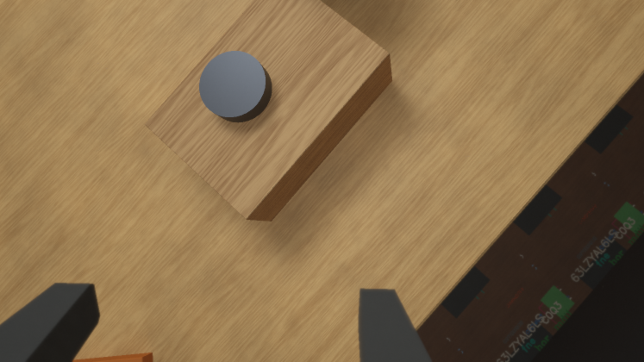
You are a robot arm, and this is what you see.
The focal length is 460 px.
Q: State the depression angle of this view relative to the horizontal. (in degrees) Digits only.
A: 78
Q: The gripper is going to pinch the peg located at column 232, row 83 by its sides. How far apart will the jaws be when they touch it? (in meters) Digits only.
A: 0.05
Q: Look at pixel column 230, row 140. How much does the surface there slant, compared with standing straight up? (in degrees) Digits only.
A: 90
